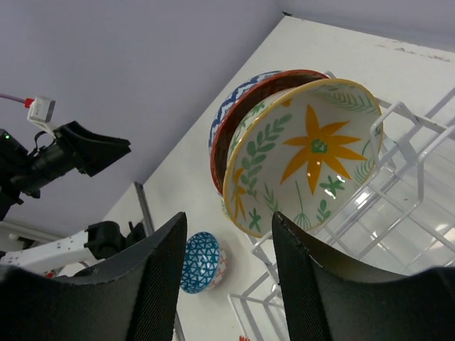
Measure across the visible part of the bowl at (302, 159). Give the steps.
True size ≈ 12.0 cm
Edge pixels: (240, 229), (364, 87)
Apparent size = √((364 - 240)² + (229 - 87)²) = 189 px
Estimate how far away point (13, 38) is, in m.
0.64
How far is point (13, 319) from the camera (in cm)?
3.4
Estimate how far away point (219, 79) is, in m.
0.90
